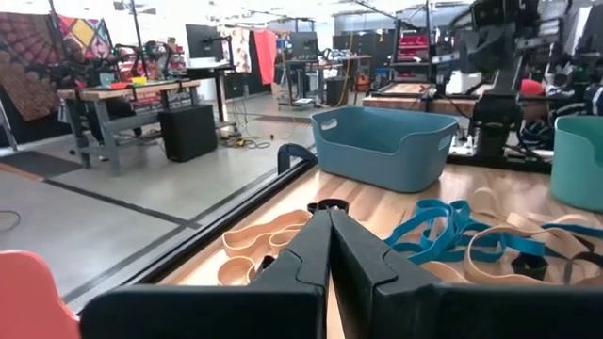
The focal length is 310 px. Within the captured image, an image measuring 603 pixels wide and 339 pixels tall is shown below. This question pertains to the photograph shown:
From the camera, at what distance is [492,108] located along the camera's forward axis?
0.629 m

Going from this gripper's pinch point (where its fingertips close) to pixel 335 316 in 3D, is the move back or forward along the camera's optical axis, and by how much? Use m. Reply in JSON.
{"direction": "forward", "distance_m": 0.191}

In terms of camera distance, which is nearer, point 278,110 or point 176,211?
point 176,211

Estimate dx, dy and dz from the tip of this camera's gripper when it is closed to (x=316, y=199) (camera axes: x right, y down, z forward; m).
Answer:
(0.012, 0.029, 0.439)

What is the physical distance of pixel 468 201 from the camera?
1.712 ft

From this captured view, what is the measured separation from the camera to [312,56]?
16.350 feet

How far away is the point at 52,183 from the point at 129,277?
3635 millimetres

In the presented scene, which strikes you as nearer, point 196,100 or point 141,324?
point 141,324

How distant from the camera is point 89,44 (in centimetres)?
384.4

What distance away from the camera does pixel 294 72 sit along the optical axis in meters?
5.215

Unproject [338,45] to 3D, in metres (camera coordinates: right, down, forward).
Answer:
(0.578, -2.083, 4.997)

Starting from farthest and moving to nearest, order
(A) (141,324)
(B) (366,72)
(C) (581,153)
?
1. (B) (366,72)
2. (C) (581,153)
3. (A) (141,324)

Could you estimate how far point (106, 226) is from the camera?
2241mm

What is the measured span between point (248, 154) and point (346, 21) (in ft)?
9.182

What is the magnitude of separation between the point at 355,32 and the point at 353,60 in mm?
424

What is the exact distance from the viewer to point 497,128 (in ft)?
2.115

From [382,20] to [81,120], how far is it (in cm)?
430.0

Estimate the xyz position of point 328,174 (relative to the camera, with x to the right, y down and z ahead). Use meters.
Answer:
(0.053, 0.005, 0.654)

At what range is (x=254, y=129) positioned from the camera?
5044mm

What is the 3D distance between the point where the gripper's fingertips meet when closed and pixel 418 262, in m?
0.282

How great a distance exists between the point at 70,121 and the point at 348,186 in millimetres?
3943

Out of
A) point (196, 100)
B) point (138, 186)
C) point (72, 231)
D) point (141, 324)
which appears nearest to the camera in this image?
point (141, 324)

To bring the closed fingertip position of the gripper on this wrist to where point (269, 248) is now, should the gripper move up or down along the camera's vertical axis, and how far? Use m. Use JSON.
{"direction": "down", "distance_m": 0.080}

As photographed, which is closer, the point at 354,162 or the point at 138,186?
the point at 354,162

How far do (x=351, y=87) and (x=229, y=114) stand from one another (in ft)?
7.267

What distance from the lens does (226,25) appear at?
4.334 metres

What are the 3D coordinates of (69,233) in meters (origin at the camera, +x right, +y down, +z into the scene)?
(-1.681, 0.435, 2.167)
